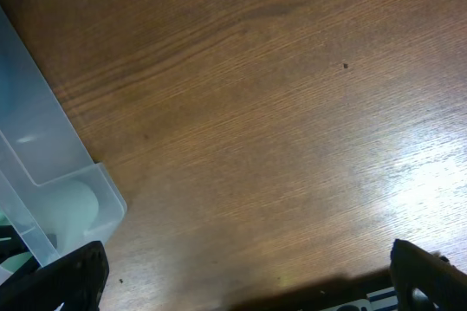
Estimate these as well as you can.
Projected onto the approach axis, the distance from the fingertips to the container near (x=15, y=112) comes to 234 mm.
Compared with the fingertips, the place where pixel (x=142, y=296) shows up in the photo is lower.
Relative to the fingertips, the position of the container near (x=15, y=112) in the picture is higher.
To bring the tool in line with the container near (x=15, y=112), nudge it left.
